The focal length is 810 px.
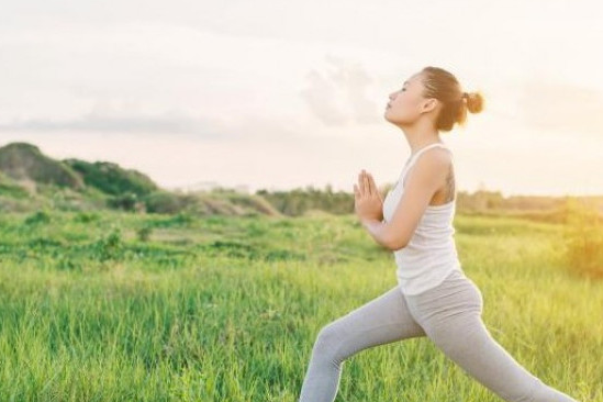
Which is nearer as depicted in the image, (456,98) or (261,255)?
(456,98)

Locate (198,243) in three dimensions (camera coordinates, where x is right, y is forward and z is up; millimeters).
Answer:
(-1783, 13970, -733)

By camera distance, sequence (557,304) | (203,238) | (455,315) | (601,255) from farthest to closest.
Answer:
(203,238) > (601,255) > (557,304) > (455,315)

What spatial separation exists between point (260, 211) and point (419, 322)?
2442 cm

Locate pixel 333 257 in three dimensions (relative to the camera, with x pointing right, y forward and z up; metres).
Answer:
(0.50, 12.64, -0.89)

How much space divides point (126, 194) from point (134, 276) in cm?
1946

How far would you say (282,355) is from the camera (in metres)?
5.48

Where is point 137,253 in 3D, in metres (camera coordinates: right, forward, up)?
(-2.50, 12.36, -0.80)

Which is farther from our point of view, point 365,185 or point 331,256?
point 331,256

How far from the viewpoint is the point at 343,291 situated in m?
8.38

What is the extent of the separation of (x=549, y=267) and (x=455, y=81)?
28.0ft

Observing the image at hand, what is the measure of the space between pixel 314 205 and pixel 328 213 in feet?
8.15

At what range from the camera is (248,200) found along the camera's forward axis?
2827 centimetres

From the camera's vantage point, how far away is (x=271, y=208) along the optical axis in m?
29.3

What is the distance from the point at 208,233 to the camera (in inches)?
642

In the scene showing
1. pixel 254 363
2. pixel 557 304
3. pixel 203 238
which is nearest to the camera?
pixel 254 363

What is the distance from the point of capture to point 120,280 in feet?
27.7

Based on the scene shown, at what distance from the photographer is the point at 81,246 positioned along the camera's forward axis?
492 inches

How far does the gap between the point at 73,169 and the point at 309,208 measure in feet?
35.7

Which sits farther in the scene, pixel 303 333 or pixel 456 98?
pixel 303 333

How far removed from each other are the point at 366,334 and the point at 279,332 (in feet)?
9.61

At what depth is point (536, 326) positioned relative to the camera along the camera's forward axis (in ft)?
22.9

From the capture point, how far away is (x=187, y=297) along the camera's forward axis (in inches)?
301
